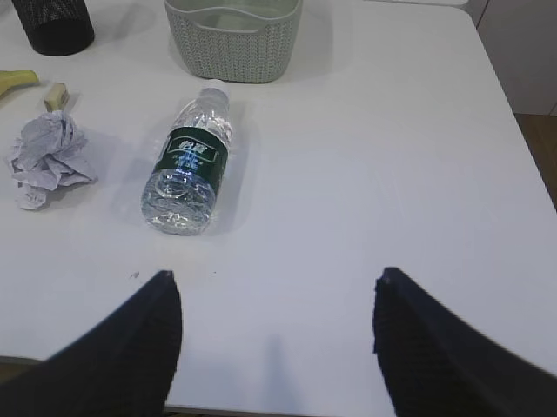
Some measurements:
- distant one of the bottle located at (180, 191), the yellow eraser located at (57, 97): yellow eraser
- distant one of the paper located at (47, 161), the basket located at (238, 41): basket
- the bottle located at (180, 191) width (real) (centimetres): 5.6
